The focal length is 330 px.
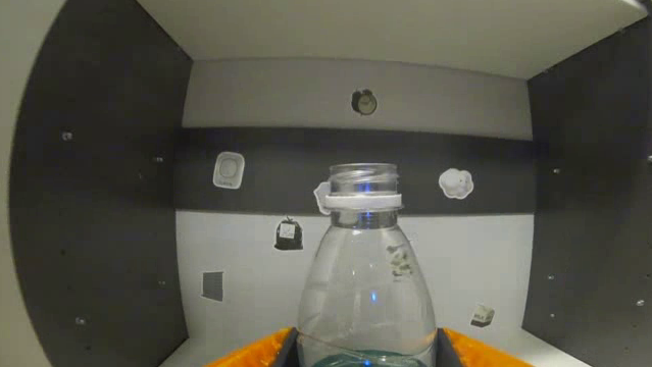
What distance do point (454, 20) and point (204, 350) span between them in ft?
1.745

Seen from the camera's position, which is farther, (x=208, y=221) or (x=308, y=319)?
(x=208, y=221)

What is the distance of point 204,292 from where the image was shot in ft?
1.234

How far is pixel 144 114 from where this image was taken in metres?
0.297

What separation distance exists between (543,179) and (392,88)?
0.827 feet

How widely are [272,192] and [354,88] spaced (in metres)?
0.179

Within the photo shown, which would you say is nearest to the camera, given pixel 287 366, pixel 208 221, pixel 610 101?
pixel 287 366

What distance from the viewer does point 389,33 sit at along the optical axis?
325 millimetres

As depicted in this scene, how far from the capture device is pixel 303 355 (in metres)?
0.115

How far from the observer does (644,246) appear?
188 millimetres

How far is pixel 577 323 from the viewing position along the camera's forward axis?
26.7 centimetres

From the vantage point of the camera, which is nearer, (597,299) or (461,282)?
(597,299)

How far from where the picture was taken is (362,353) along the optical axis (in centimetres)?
10.2

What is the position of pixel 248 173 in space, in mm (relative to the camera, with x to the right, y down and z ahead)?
(-94, -13, 386)

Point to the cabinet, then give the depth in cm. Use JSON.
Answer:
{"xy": [370, 92], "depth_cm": 39.8}

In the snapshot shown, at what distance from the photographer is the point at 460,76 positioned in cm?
40.3

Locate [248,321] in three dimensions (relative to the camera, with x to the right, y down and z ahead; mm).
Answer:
(-104, 198, 376)

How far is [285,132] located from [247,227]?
13.8cm
